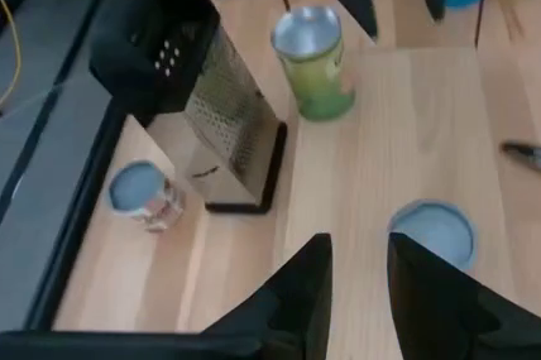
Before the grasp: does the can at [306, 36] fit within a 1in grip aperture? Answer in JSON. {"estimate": false}
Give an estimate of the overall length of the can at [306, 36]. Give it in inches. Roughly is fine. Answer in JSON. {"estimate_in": 4}
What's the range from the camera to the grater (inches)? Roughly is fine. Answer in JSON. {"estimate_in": 12}
